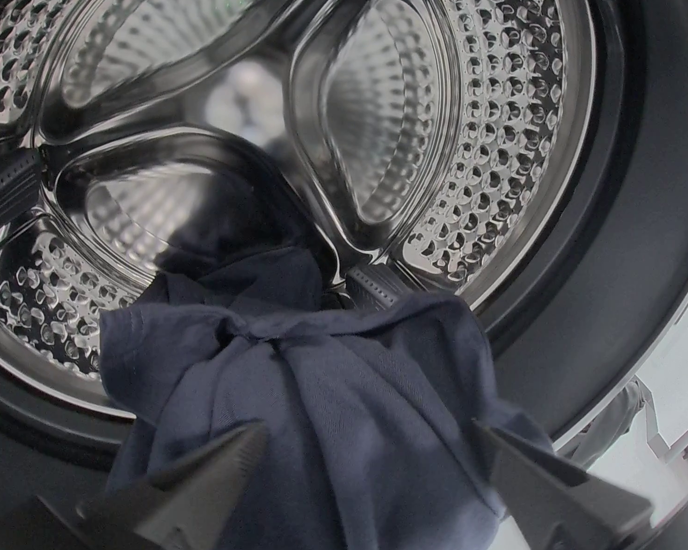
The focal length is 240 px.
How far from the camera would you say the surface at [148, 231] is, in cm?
That's 24.4 cm.
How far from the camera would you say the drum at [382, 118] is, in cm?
That's 26.4 cm.
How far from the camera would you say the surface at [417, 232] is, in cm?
That's 32.7 cm.
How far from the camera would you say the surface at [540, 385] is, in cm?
That's 17.8 cm.
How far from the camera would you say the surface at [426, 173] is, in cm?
That's 30.5 cm.
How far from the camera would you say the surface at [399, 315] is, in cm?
That's 12.8 cm.
